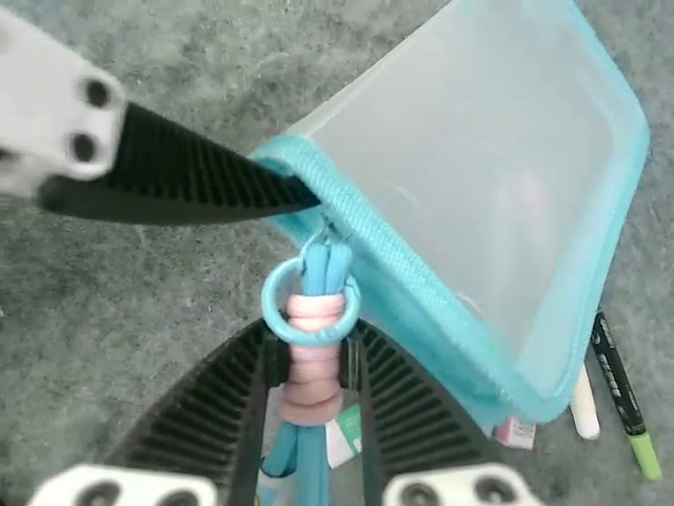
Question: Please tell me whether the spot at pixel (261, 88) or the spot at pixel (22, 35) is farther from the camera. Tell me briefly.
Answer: The spot at pixel (261, 88) sits farther back.

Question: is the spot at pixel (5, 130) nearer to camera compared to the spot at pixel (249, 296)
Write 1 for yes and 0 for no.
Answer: 1

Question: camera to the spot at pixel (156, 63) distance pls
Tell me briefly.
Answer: 228 mm, roughly.

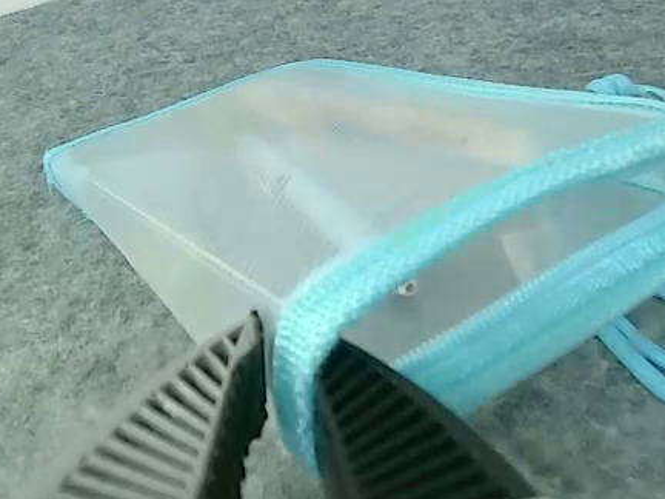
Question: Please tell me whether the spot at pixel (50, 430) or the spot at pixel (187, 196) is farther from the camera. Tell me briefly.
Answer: The spot at pixel (187, 196) sits farther back.

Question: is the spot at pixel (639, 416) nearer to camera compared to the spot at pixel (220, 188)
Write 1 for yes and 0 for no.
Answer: 1

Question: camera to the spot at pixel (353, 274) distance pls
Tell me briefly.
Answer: 117 mm, roughly.

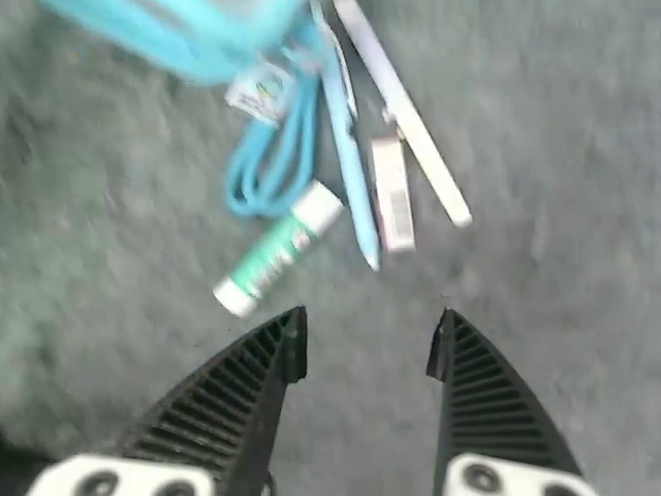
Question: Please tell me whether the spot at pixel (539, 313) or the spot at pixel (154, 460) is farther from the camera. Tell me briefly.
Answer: The spot at pixel (539, 313) sits farther back.

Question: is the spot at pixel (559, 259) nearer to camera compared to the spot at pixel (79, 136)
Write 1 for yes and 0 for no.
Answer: 0

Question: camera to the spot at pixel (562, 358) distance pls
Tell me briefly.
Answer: 288 mm, roughly.

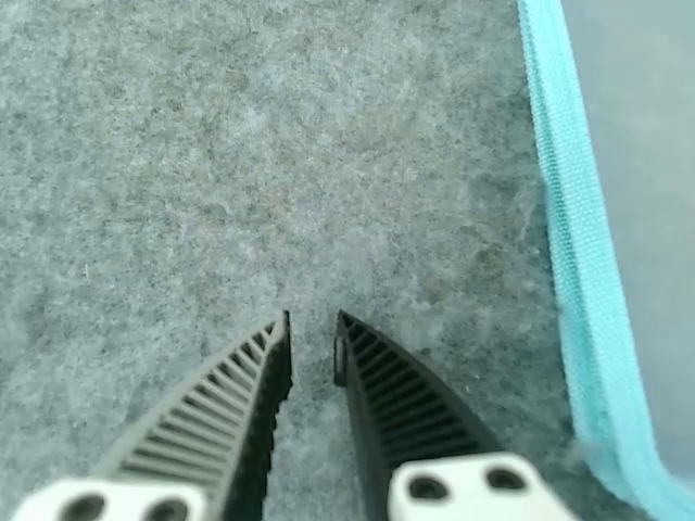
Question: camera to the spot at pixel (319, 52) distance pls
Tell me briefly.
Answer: 172 mm, roughly.

